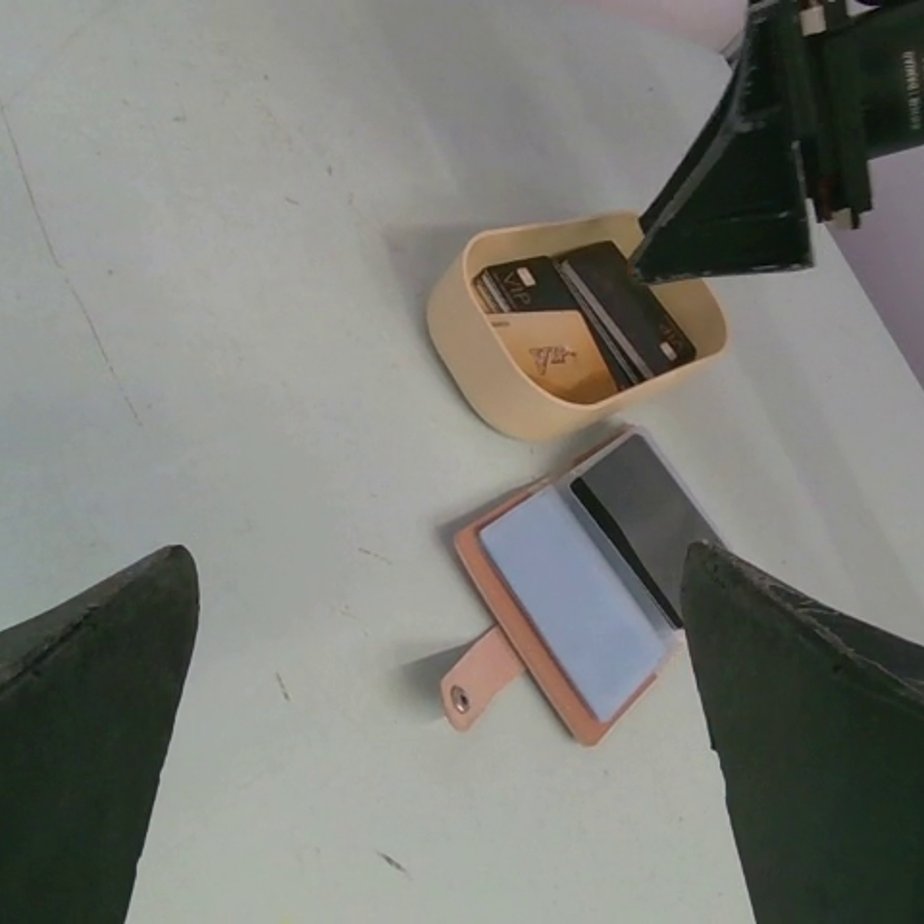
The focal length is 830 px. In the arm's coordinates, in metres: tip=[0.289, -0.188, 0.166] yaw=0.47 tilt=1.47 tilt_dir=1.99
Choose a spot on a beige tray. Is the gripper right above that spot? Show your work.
Beige tray: at (524, 412)
Where the gripper would land: (189, 753)
Error right in the image ~ 0.119 m
Error up in the image ~ 0.161 m
Image right, in the arm's axes = (cos(yaw), sin(yaw)) = (cos(0.47), sin(0.47)) = (0.892, 0.453)
Image up, in the arm's axes = (-sin(yaw), cos(yaw)) = (-0.453, 0.892)
Move = error right * image right + error up * image up = 0.119 * (0.892, 0.453) + 0.161 * (-0.453, 0.892) = (0.033, 0.198) m
New position = tip + move = (0.289, -0.188) + (0.033, 0.198) = (0.322, 0.010) m
Distance to move = sqrt(0.033**2 + 0.198**2) = 0.201 m
Lined up (within 0.02 m)? 0.201 >= 0.02, so no
